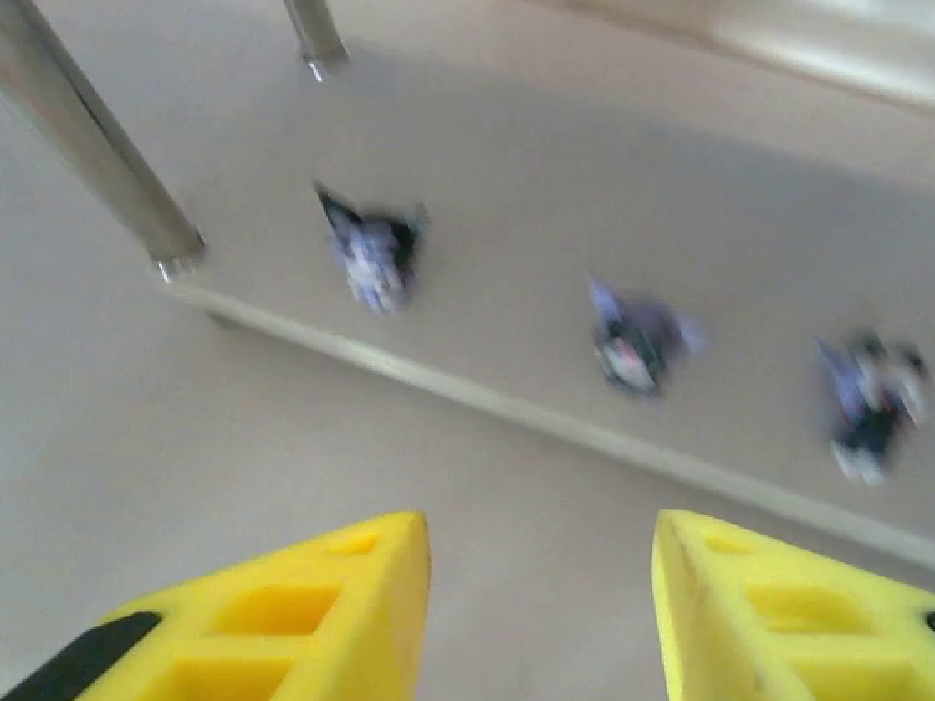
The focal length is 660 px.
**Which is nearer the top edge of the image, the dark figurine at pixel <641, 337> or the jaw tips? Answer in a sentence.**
The dark figurine at pixel <641, 337> is nearer the top of the image than the jaw tips.

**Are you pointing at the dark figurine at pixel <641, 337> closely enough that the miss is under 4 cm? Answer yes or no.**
no

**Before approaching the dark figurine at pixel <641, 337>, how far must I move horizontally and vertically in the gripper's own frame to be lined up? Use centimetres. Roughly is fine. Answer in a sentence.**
Aligning the claw with the dark figurine at pixel <641, 337> in the gripper's frame takes 4 cm right and 6 cm down.

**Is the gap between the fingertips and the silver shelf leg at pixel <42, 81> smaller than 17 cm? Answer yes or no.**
no

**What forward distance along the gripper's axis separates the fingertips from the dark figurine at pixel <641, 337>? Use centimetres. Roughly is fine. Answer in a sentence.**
The axial distance from the jaws to the dark figurine at pixel <641, 337> is 17 cm.

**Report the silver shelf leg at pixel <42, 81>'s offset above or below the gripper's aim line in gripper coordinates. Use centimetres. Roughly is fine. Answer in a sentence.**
For the arm to point straight at the silver shelf leg at pixel <42, 81>, its up/down shift in gripper coordinates is 4 cm up.

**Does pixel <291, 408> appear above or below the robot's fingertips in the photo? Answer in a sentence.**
Pixel <291, 408> appears above the robot's fingertips in the photo.

